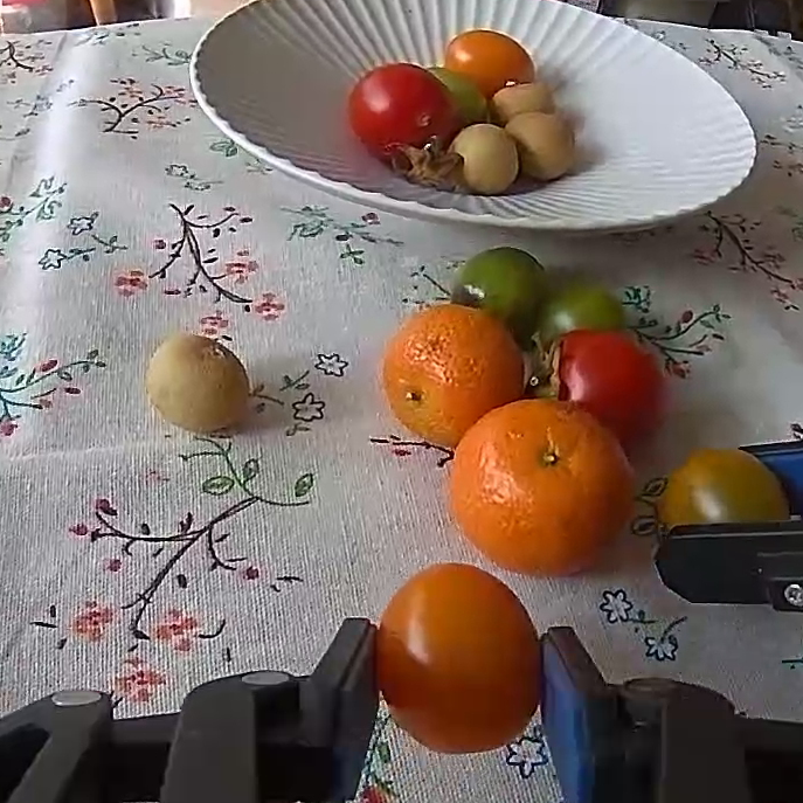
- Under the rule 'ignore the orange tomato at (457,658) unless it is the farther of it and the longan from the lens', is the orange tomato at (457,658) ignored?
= yes
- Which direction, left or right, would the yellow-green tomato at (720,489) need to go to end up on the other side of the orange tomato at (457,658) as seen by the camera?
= left
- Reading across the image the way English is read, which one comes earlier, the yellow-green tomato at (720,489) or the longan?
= the longan
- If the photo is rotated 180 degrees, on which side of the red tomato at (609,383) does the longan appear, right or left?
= right
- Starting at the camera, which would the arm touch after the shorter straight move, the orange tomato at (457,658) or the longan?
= the orange tomato
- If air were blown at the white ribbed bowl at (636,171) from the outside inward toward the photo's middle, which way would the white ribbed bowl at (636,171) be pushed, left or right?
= left
